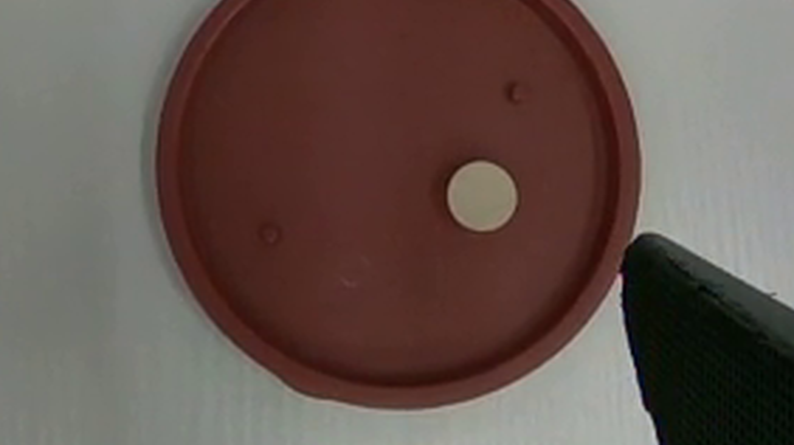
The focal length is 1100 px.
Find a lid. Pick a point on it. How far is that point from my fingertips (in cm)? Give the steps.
Where the fingertips would meet: at (294, 264), depth ≈ 14.9 cm
Lid: at (401, 161), depth ≈ 33.7 cm
Ahead = object depth - fingertip depth = 33.7 - 14.9 = 18.8 cm
Right of the fingertips ≈ 3.4 cm
Down from the fingertips ≈ -0.7 cm
Straight-line distance = sqrt(ahead^2 + right^2 + down^2) = sqrt(18.8^2 + 3.4^2 + (-0.7)^2) = 19.1 cm
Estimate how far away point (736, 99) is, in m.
0.346
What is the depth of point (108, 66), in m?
0.340
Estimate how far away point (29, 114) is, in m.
0.337
